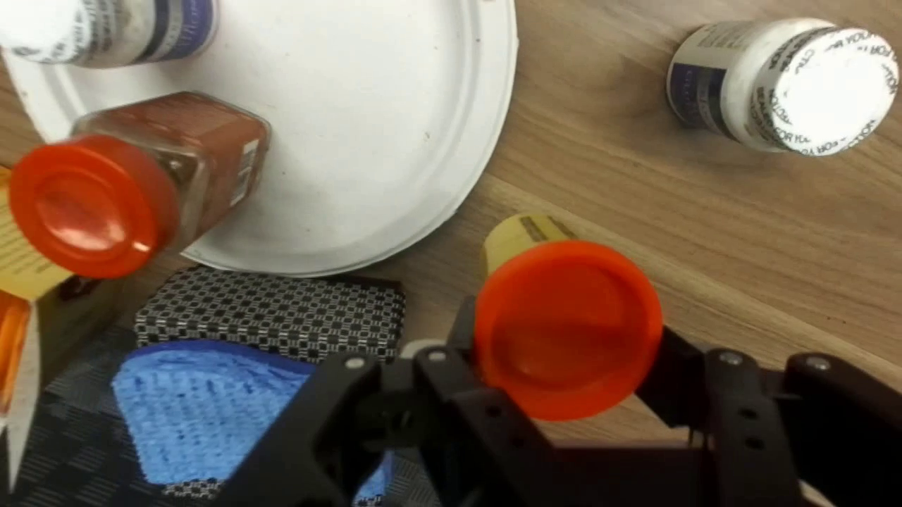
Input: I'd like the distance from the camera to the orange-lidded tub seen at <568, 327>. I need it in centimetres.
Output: 13.9 cm
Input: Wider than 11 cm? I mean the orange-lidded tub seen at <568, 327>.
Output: No
